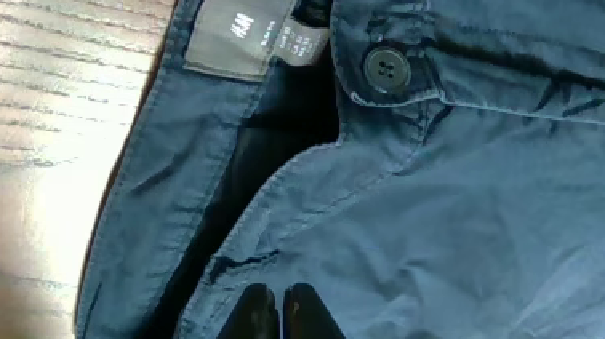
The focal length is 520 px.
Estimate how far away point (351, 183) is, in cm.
19.3
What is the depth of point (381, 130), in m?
0.180
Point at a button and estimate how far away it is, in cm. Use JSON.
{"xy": [388, 71], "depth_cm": 17.9}
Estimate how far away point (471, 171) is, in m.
0.245
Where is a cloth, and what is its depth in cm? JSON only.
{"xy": [485, 189], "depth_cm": 26.2}
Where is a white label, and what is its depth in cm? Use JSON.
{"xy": [253, 35], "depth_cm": 18.4}
